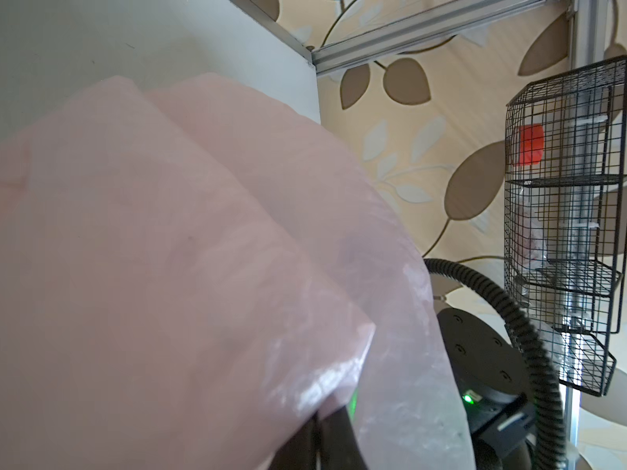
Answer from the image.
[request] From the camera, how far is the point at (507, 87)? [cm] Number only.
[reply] 42.2
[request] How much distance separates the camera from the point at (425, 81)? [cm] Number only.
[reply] 47.4
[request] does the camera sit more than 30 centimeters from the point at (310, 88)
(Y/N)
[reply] Y.
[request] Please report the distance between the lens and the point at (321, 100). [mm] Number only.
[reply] 563
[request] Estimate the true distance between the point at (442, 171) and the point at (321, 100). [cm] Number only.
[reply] 28.6
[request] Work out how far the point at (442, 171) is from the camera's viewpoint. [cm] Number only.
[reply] 49.2
